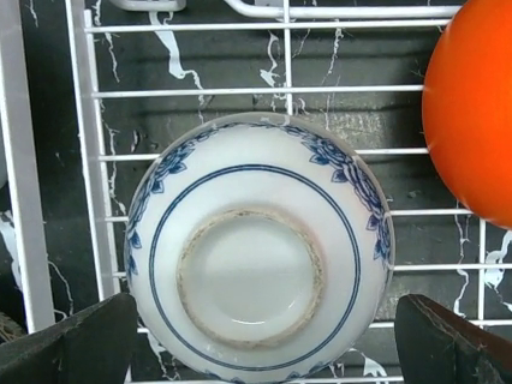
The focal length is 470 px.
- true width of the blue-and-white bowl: 10.0 cm
